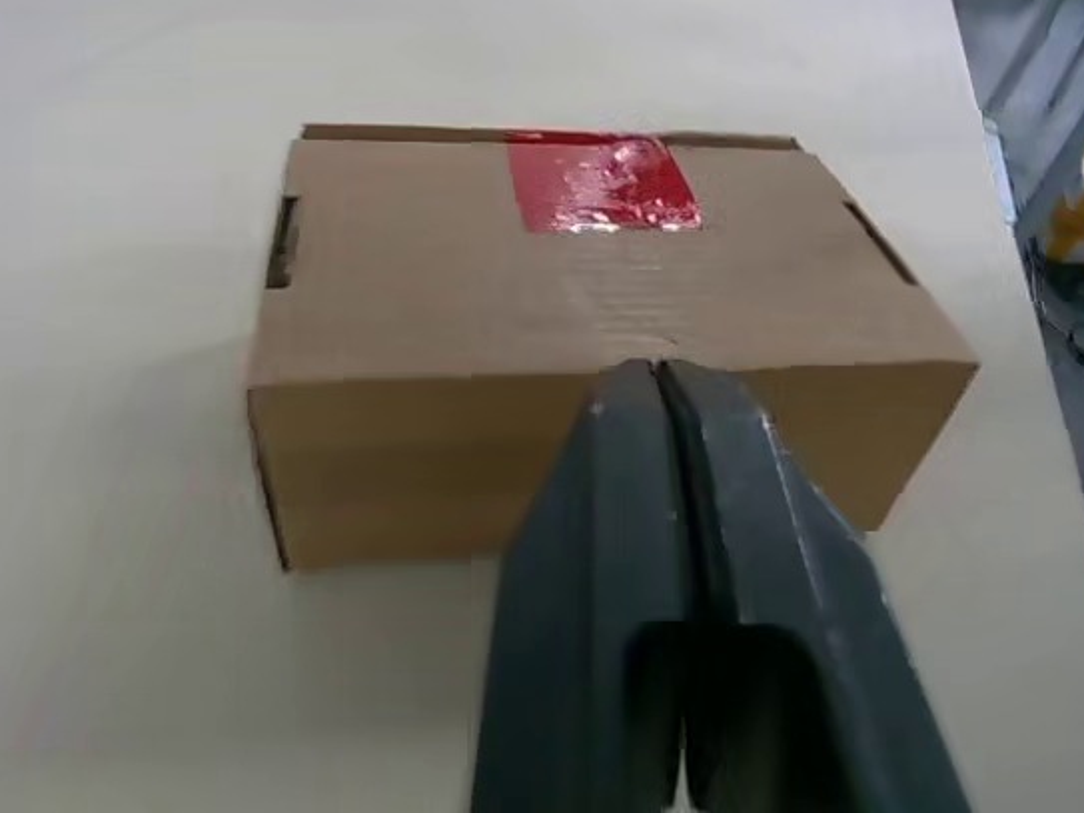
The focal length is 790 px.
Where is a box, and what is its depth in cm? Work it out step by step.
Pixel: (460, 274)
Opposite edges: (254, 347), (967, 347)
Size in pixels = 967 − 254 = 713 px
True size ≈ 12.5 cm
Distance = focal length × true size ÷ size in pixels = 790 × 12.5 ÷ 713 = 13.8 cm
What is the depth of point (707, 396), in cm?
7.7
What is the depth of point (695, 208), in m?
0.174
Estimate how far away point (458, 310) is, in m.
0.133
